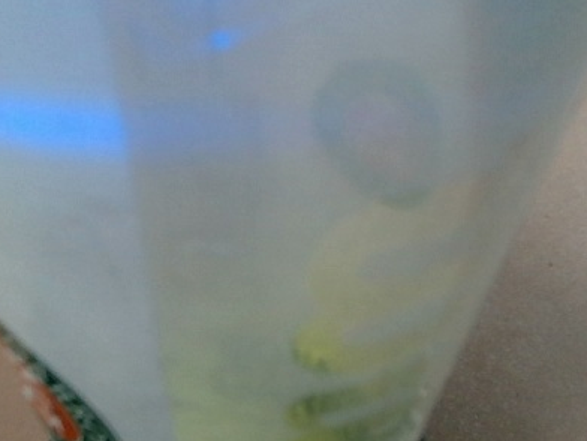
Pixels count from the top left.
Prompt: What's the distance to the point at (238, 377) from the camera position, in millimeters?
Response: ~74 mm

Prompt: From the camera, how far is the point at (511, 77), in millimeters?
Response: ~72 mm

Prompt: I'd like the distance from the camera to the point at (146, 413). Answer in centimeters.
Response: ~7.7 cm

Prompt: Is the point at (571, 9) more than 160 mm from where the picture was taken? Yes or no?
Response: no

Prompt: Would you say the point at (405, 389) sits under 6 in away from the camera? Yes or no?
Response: yes

